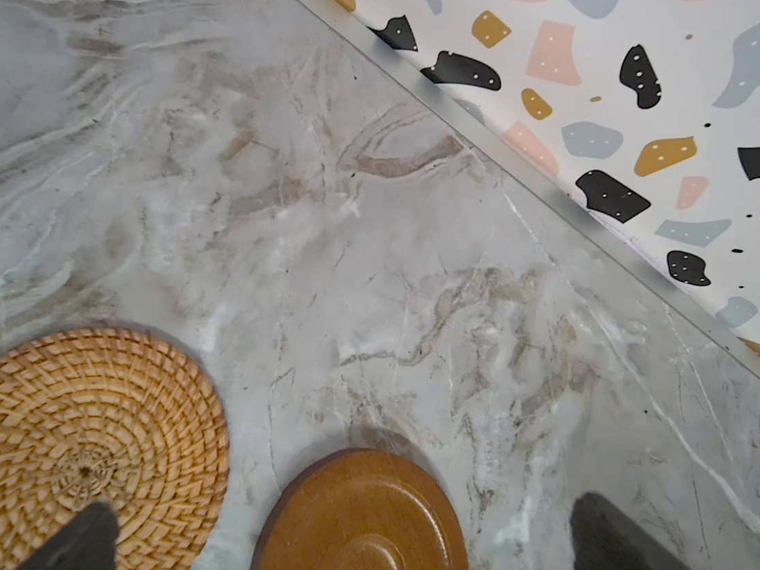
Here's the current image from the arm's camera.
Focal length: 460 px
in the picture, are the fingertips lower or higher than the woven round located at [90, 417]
Lower.
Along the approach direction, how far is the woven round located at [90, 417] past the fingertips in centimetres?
~8.1 cm.
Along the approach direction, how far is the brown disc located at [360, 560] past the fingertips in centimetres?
~7.4 cm.
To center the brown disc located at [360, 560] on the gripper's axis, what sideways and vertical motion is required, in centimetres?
Right: 1.1 cm, down: 12.2 cm.
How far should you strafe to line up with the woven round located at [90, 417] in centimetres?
Left: 9.8 cm.
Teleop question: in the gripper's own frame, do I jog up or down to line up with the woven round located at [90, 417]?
Down.
